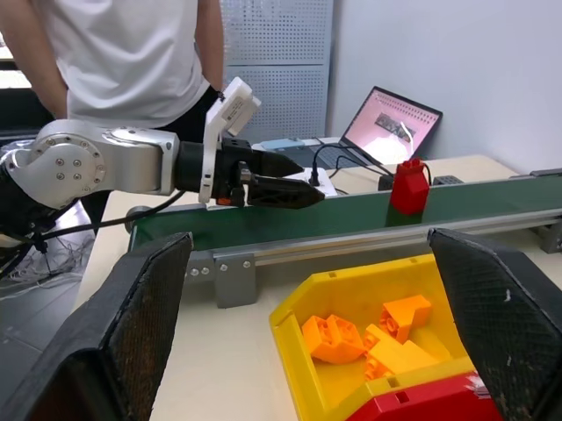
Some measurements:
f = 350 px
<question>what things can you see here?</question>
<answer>there's a robot arm, a conveyor belt, a laptop, some plastic bins, a few colourful blocks and a person standing by the table.</answer>
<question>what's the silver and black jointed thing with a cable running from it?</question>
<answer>a robot arm</answer>
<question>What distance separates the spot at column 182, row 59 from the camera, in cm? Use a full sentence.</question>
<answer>The image puts the spot at column 182, row 59 at a depth of 82.3 cm.</answer>
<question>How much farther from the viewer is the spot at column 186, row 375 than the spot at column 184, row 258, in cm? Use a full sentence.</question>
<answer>Along the optical axis, the spot at column 186, row 375 is offset behind the spot at column 184, row 258 by 20.9 cm.</answer>
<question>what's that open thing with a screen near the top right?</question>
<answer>a laptop</answer>
